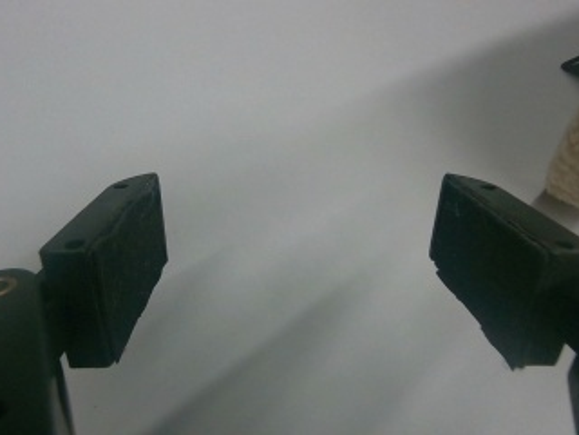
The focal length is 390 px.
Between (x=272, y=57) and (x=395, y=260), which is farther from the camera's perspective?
(x=272, y=57)

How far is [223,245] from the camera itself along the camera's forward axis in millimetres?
126

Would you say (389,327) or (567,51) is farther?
(567,51)

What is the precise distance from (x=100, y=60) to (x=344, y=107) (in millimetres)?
103

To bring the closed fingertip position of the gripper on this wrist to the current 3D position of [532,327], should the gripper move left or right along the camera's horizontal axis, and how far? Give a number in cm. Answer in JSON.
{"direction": "right", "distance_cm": 4.6}

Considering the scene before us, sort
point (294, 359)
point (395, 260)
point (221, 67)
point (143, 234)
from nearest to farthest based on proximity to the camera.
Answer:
point (143, 234) → point (294, 359) → point (395, 260) → point (221, 67)

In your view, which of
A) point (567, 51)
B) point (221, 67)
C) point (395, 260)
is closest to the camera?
point (395, 260)

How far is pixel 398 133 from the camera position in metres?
0.177

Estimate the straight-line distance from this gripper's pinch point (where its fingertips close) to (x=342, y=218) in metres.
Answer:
0.042

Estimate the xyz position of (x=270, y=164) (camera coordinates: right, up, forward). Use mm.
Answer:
(-7, 20, 148)

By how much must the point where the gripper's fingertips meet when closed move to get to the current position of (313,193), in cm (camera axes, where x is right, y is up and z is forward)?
(0.8, 0.5, 3.9)

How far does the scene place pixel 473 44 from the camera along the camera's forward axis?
0.232 meters

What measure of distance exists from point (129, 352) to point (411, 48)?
0.200 m

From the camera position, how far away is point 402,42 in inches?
8.41

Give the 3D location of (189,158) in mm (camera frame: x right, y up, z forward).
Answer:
(-36, 21, 139)

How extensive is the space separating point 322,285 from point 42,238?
0.086 meters

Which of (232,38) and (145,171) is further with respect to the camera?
(232,38)

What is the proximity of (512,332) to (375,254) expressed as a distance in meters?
0.064

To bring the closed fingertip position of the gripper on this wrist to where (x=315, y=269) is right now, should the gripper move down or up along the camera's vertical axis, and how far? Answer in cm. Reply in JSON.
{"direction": "down", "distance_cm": 2.2}

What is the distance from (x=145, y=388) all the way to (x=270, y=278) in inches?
1.87

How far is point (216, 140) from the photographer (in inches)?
5.79

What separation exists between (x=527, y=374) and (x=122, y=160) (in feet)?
0.506

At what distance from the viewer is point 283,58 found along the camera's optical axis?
0.594 feet

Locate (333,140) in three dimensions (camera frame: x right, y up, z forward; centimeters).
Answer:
(1.8, 3.2, 16.4)

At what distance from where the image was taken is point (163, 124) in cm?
14.4

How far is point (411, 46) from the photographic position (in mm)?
215

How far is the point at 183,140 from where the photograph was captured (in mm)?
143
